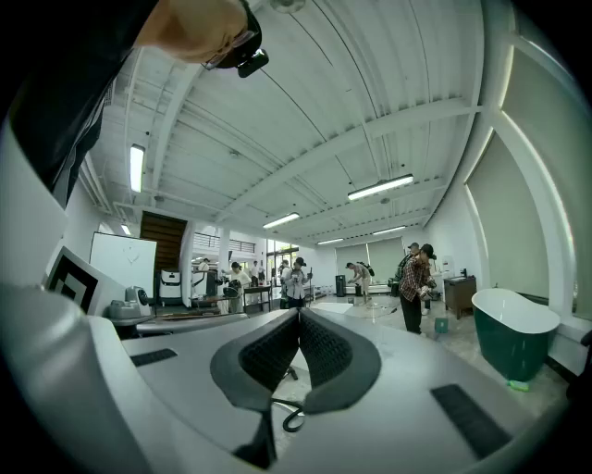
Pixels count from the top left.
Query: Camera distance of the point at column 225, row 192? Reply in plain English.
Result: 2.74 meters or so.
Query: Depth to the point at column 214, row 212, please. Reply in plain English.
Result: 3.58 meters.
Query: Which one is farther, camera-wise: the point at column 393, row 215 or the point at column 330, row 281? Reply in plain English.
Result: The point at column 330, row 281 is the farther one.
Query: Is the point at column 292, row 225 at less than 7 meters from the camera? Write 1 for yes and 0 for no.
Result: 1
